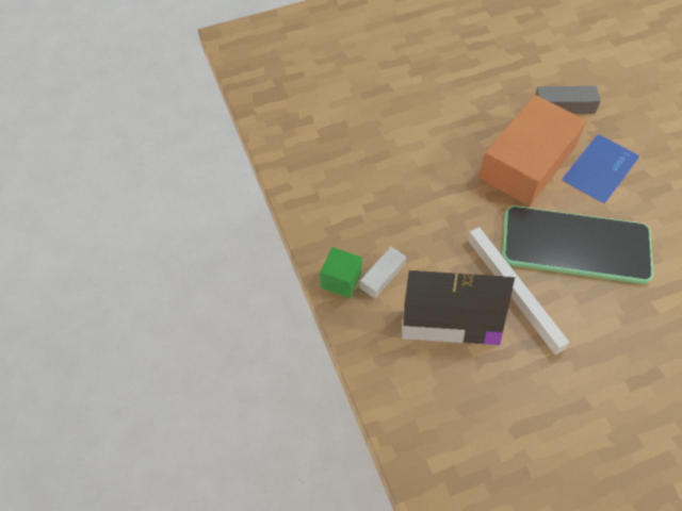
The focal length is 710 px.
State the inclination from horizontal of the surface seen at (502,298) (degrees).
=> 70°
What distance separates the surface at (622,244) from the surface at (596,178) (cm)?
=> 9 cm
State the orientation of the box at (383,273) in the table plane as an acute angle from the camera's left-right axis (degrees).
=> 51°
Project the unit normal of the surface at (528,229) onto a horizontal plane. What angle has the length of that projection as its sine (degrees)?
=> 0°
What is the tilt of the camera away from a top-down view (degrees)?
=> 31°
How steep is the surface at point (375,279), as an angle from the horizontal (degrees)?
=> 1°
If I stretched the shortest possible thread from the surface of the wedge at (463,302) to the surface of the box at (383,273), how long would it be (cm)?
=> 3 cm
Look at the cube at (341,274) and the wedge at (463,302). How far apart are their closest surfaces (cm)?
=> 5 cm
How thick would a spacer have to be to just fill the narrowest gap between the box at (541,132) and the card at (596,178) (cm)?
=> 1 cm
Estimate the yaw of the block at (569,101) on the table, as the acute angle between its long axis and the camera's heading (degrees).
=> 89°
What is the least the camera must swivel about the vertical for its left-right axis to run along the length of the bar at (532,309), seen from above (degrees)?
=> 61°
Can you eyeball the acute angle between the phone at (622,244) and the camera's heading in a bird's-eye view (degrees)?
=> 79°
